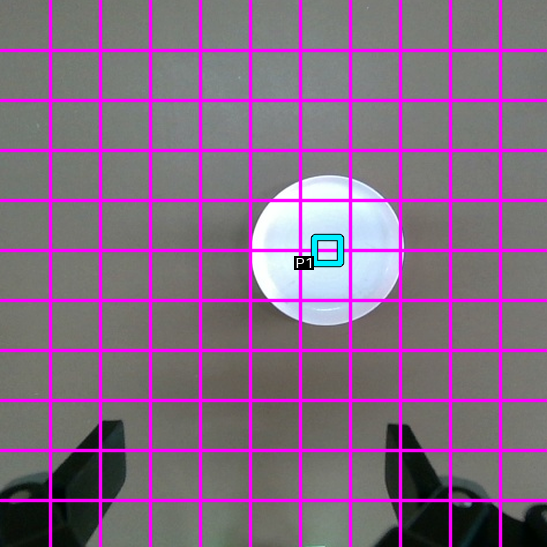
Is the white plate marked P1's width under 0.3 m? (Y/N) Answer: Y
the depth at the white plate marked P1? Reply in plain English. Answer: It's about 0.556 m away.
